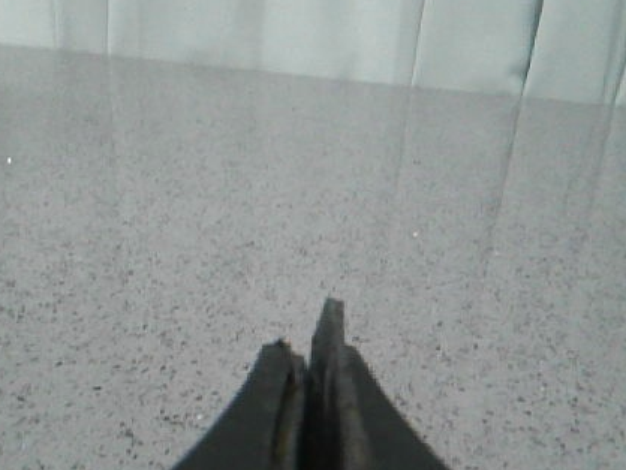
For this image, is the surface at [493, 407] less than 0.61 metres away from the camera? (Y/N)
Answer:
Y
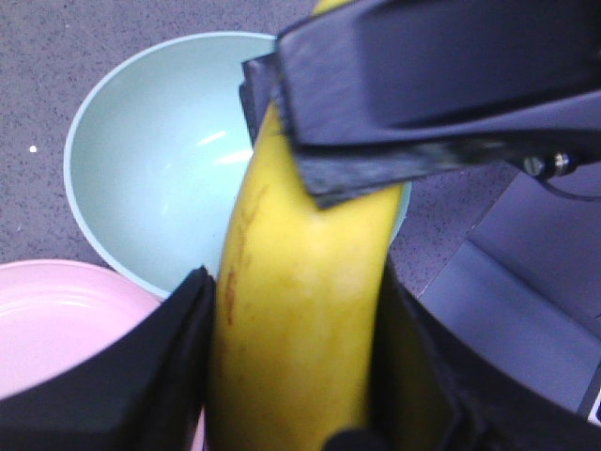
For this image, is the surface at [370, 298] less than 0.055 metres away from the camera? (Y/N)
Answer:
N
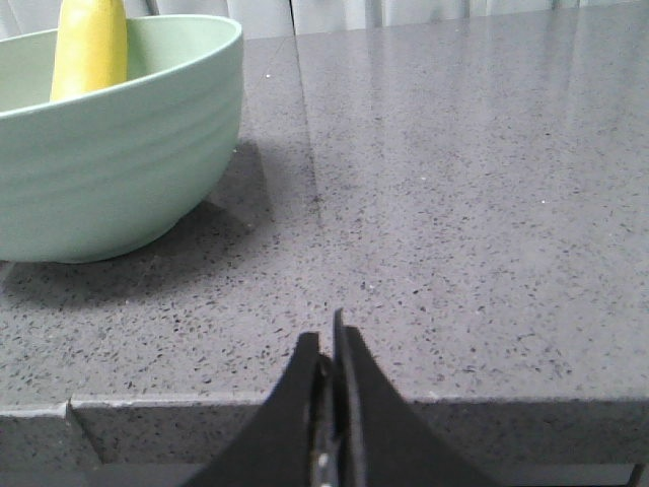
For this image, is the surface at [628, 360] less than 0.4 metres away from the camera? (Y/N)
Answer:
Y
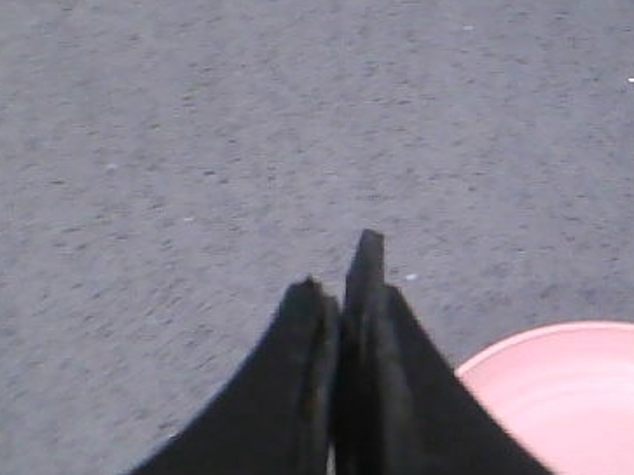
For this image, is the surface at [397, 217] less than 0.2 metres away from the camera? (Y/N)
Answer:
N
